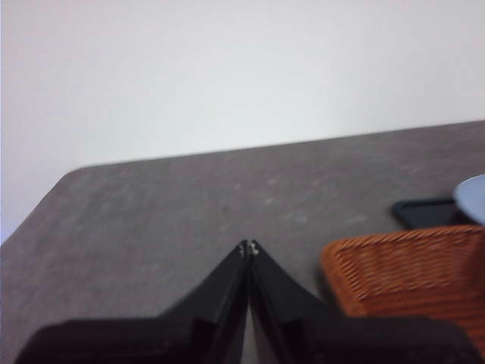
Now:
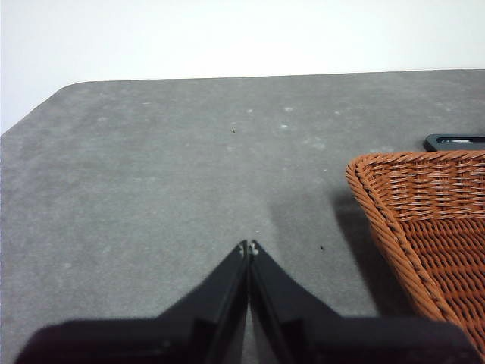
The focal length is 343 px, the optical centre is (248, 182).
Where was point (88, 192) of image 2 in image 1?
[99, 285]
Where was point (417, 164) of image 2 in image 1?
[382, 245]
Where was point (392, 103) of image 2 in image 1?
[363, 169]
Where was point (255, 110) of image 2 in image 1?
[243, 185]
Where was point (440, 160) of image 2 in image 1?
[401, 240]
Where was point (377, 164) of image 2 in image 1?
[347, 248]
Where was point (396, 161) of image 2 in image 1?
[364, 244]
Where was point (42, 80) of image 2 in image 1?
[46, 167]
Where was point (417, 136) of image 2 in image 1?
[386, 203]
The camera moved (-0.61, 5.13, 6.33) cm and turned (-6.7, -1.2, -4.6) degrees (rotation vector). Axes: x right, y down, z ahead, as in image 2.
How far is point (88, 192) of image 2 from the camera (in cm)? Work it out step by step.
In image 1: (99, 285)
Lens distortion: small
Corrected for the turn = (99, 285) rotated by (6.7, 1.2, 4.6) degrees = (105, 230)
Parallax in y = 230 - 192 = 38 px
Pixels from centre = 230 - 182 = 48 px
Depth = (focal length · move down - pixels from centre · move ahead) / parallax = (343 · 5.13 - 48 · 6.33) / 38 = (1759.59 - 303.84) / 38 = 1455.75 / 38 = 38.3 cm
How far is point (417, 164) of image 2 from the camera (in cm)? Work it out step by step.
In image 1: (382, 245)
Lens distortion: small
Corrected for the turn = (382, 245) rotated by (6.7, 1.2, 4.6) degrees = (384, 215)
Parallax in y = 215 - 164 = 51 px
Pixels from centre = 215 - 182 = 33 px
Depth = (focal length · move down - pixels from centre · move ahead) / parallax = (343 · 5.13 - 33 · 6.33) / 51 = (1759.59 - 208.89) / 51 = 1550.7 / 51 = 30.4 cm
